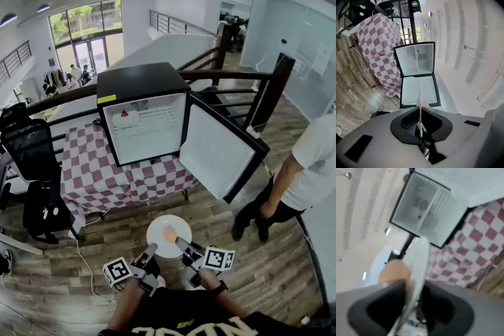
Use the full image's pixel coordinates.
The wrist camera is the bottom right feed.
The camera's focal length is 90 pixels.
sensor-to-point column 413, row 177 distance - 47.0 cm
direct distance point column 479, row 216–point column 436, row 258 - 44.6 cm
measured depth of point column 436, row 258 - 77.8 cm
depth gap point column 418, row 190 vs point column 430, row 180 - 20.3 cm
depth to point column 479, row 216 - 46.3 cm
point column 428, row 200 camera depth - 70.5 cm
